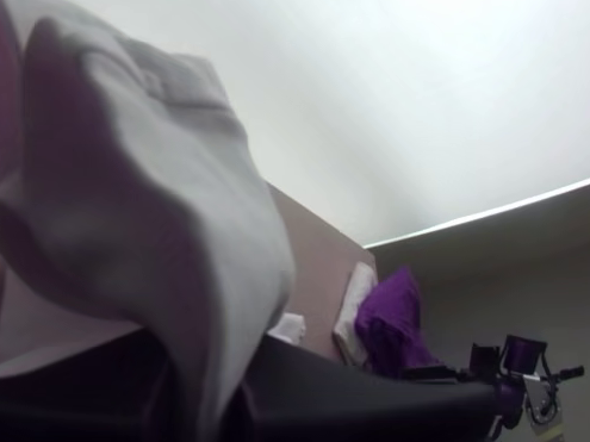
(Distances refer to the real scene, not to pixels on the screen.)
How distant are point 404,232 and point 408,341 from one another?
0.624m

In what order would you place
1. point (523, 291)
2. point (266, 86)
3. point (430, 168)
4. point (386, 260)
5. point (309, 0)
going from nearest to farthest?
point (309, 0) < point (266, 86) < point (430, 168) < point (386, 260) < point (523, 291)

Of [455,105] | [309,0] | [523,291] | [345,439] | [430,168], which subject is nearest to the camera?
[345,439]

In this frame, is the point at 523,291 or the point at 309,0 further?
the point at 523,291

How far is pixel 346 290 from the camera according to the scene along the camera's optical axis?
791 mm

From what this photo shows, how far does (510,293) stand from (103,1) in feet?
6.870

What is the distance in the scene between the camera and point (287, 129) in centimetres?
71.4

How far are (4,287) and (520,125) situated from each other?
954mm

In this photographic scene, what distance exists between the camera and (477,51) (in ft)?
1.988

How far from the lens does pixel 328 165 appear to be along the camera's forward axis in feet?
2.791

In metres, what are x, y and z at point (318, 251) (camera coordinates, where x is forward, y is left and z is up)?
(0.717, -0.042, -0.053)

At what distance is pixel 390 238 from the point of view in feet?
4.275

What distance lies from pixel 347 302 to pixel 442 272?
1.373 meters

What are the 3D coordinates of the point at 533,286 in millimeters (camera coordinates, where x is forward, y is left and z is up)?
(1813, -1228, -318)

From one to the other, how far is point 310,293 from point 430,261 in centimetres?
128.4

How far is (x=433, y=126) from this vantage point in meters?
0.779

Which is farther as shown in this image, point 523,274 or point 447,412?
point 523,274

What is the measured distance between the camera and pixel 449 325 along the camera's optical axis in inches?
79.30

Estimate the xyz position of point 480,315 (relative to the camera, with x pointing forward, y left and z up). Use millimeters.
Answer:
(1939, -982, -469)

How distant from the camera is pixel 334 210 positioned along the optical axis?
105.6 cm

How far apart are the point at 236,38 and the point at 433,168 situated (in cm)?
59.2

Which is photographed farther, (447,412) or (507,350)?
(507,350)

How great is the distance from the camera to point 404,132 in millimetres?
786
